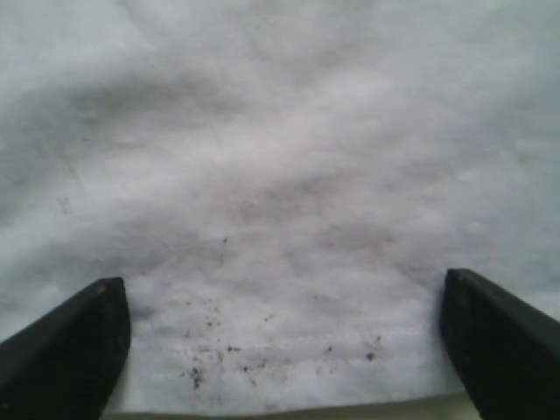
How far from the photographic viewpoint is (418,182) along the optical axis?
0.397 ft

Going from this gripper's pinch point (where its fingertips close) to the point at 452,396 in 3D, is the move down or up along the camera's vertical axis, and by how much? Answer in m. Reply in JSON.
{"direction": "down", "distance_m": 0.028}

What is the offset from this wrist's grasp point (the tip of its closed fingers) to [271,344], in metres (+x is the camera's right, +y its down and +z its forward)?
(-0.004, 0.012, 0.005)

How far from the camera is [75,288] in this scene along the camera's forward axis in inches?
4.82

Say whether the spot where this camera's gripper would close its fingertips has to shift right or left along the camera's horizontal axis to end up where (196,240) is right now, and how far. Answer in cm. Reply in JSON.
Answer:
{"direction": "left", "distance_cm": 2.5}

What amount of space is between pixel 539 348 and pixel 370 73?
0.076 metres

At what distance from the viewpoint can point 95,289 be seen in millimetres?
106

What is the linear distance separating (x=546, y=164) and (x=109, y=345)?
0.412 feet

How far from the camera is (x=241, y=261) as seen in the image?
0.122 meters

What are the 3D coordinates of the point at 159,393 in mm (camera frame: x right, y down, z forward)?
(-34, 58, 124)

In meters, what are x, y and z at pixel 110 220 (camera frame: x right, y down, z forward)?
(-0.047, 0.008, 0.120)

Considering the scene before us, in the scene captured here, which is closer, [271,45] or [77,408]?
[77,408]

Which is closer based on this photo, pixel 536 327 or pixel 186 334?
pixel 536 327

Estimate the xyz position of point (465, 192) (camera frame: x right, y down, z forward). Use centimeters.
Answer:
(5.2, 0.0, 12.1)

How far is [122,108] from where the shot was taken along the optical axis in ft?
0.385

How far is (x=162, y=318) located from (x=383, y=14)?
0.341 feet

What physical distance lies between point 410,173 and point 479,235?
0.027 m

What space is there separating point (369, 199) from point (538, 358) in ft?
0.181

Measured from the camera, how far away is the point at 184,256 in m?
0.122

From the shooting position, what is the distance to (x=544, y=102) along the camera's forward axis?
0.119 metres

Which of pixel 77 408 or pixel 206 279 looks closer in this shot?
pixel 77 408

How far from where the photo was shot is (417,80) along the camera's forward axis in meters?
0.118

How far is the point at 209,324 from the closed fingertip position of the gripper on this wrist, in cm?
2.3

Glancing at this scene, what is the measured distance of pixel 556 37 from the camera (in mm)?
118

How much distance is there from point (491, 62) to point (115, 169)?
107 millimetres
